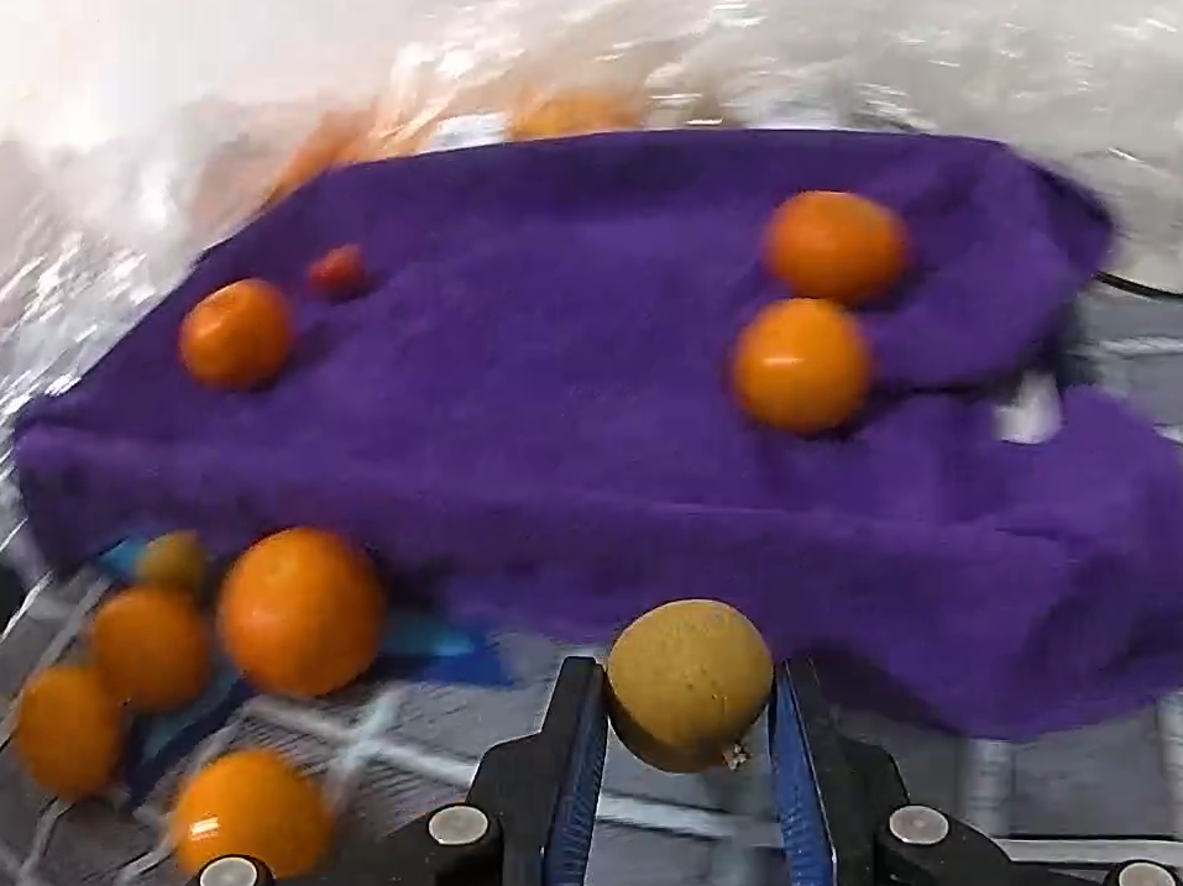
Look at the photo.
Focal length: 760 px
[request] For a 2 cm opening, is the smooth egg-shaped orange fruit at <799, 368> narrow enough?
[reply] No.
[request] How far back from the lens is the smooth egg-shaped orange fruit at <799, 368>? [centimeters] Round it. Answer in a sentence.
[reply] The camera is 18 cm from the smooth egg-shaped orange fruit at <799, 368>.
